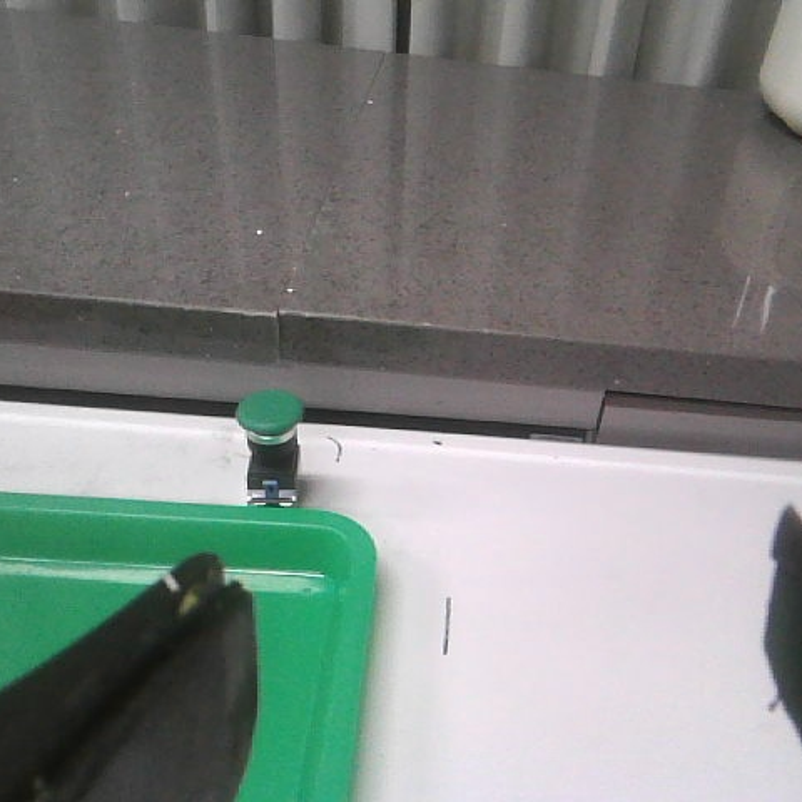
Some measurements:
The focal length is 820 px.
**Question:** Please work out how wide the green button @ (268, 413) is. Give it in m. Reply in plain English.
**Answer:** Best guess: 0.037 m.

